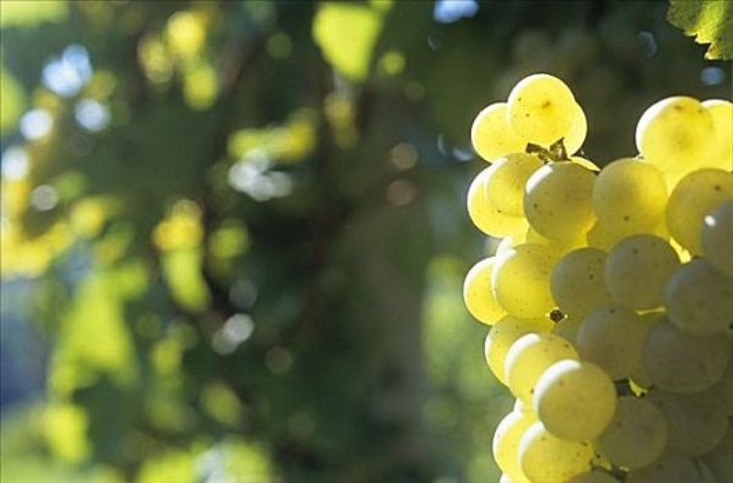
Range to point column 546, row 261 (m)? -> 0.426m
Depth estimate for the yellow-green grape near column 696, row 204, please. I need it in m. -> 0.401m
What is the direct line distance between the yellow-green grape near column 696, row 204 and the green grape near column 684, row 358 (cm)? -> 2.9cm
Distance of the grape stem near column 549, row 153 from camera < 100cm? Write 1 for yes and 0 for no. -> 1
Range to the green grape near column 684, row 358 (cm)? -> 39.9cm
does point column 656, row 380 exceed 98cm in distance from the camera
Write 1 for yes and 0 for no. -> 0
